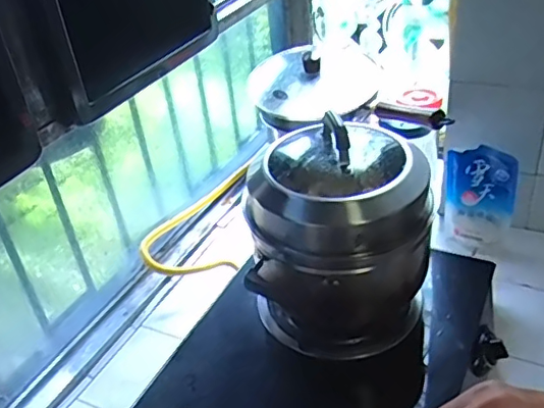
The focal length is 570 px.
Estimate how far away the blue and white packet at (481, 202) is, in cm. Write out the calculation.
Edge pixels: (479, 145), (479, 247)
True span ≈ 16.4 cm
Span in pixels = 247 - 145 = 102 px
Depth = focal length × true span / span in pixels = 570 × 16.4 / 102 = 91.6 cm
